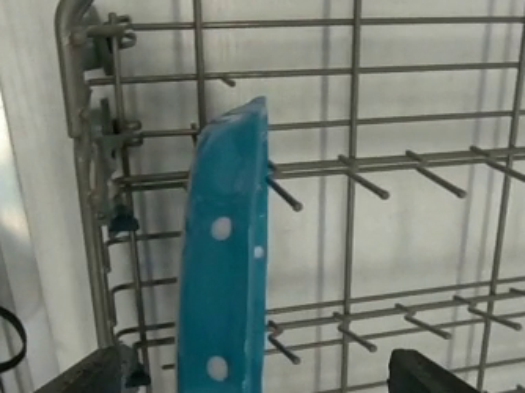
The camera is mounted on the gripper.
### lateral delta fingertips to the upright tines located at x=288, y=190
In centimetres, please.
2.0 to the right

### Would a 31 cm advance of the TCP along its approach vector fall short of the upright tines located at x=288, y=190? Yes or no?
No.

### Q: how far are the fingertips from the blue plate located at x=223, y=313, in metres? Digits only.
0.055

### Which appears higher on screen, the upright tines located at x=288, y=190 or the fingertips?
The upright tines located at x=288, y=190.

